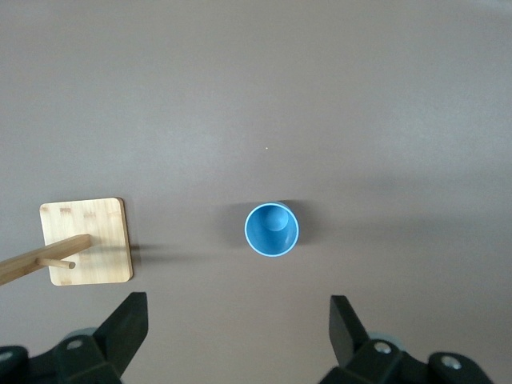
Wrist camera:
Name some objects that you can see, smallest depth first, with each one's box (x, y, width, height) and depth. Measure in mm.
- blue cup: [245, 202, 54, 55]; 555 mm
- wooden mug holder: [0, 198, 133, 88]; 565 mm

